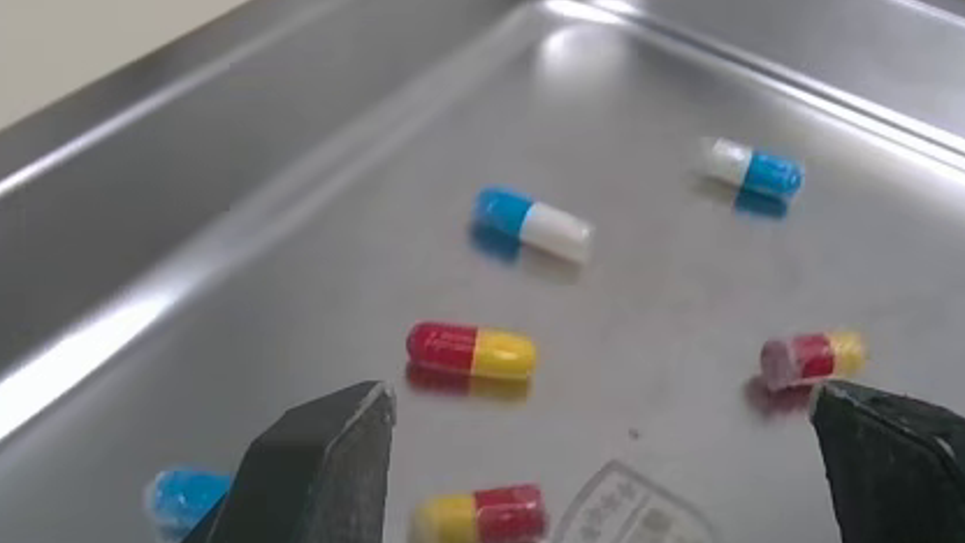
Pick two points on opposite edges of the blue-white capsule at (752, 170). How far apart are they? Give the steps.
Actual size: about 2.1 cm
Edge pixels: (700, 153), (799, 186)
Apparent size = sqrt((799 - 700)^2 + (186 - 153)^2) = 104 px
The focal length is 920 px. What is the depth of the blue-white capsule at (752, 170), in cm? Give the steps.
Distance = focal length * actual size / apparent size = 920 * 2.1 / 104 = 18.6 cm
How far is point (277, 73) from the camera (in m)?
0.16
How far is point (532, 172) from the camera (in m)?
0.18
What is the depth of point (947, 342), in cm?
16.6
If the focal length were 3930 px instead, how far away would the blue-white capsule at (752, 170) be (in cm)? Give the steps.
Distance = focal length * actual size / apparent size = 3930 * 2.1 / 104 = 79.4 cm
